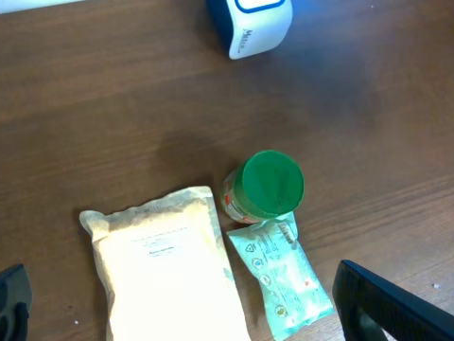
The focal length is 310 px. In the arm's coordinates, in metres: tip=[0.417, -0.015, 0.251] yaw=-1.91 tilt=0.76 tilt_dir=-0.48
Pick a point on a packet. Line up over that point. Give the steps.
Packet: at (161, 257)
Going straight down, the gripper lands at: (152, 268)
Gap right in the image ≈ 0.009 m
Gap up in the image ≈ 0.012 m
Image right, in the arm's axes = (cos(yaw), sin(yaw)) = (cos(-1.91), sin(-1.91)) = (-0.333, -0.943)
Image up, in the arm's axes = (-sin(yaw), cos(yaw)) = (0.943, -0.333)
Move = gap right × image right + gap up × image up = 0.009 × (-0.333, -0.943) + 0.012 × (0.943, -0.333) = (0.008, -0.012) m
Target = tip + move = (0.417, -0.015) + (0.008, -0.012) = (0.425, -0.027) m
Length of the move = √(0.008² + (-0.012)²) = 0.014 m
Lined up before the move (within 0.02 m)? 0.014 < 0.02, so yes
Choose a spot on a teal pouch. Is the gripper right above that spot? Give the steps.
Teal pouch: at (298, 303)
Going straight down, the gripper lands at: (152, 268)
Gap right in the image ≈ 0.153 m
Gap up in the image ≈ -0.035 m
Image right, in the arm's axes = (cos(yaw), sin(yaw)) = (cos(-1.91), sin(-1.91)) = (-0.333, -0.943)
Image up, in the arm's axes = (-sin(yaw), cos(yaw)) = (0.943, -0.333)
Move = gap right × image right + gap up × image up = 0.153 × (-0.333, -0.943) + (-0.035) × (0.943, -0.333) = (-0.084, -0.133) m
Target = tip + move = (0.417, -0.015) + (-0.084, -0.133) = (0.333, -0.148) m
Length of the move = √((-0.084)² + (-0.133)²) = 0.157 m
Lined up (within 0.02 m)? 0.157 ≥ 0.02, so no
